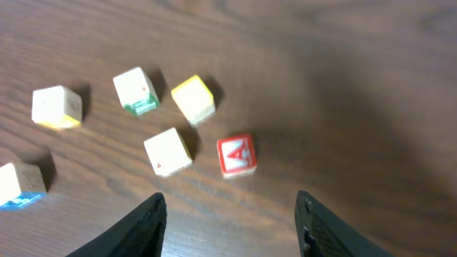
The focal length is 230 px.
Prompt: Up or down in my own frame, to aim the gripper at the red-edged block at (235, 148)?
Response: down

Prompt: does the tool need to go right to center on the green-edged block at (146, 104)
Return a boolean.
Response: false

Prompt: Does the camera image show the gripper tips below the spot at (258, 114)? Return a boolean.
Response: true

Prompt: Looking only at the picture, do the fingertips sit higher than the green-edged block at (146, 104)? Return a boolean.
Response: false

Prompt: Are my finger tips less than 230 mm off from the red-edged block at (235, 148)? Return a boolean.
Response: true

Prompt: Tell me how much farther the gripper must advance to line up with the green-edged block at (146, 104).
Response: 6 in

